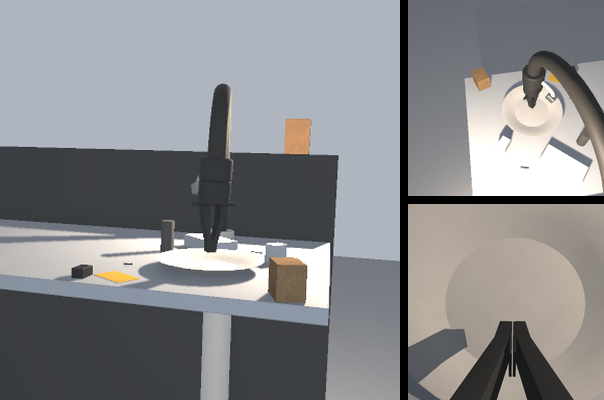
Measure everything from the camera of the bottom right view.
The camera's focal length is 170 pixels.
For the surface at x=458, y=222 and the surface at x=422, y=363, which is farther from the camera? Answer in a sentence.
Of the surface at x=458, y=222 and the surface at x=422, y=363, the more remote from the camera is the surface at x=422, y=363.
For the surface at x=575, y=359 and the surface at x=475, y=206, which is farther from the camera? Answer in a sentence.
Of the surface at x=575, y=359 and the surface at x=475, y=206, the more remote from the camera is the surface at x=575, y=359.
Checking: how far is the surface at x=571, y=374 from my camera right now? (in metres) Answer in a sentence.
The distance from the camera to the surface at x=571, y=374 is 0.177 m.
